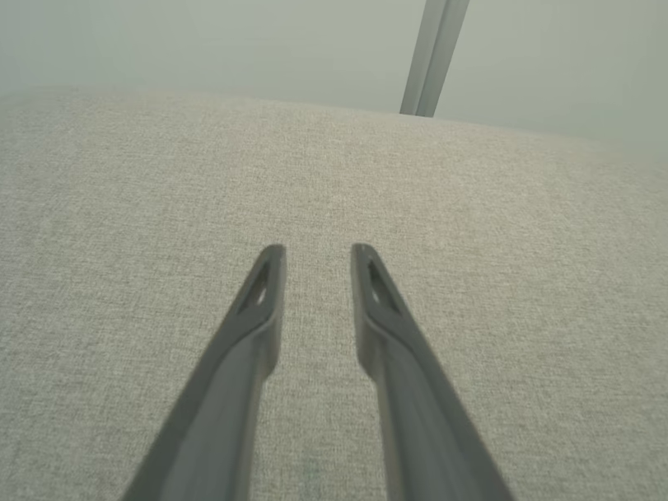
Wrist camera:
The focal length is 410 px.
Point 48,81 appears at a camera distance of 685mm.
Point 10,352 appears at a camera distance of 168mm.
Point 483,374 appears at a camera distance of 195mm.
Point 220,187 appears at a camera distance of 272mm.
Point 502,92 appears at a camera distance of 751mm.
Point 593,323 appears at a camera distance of 227mm.
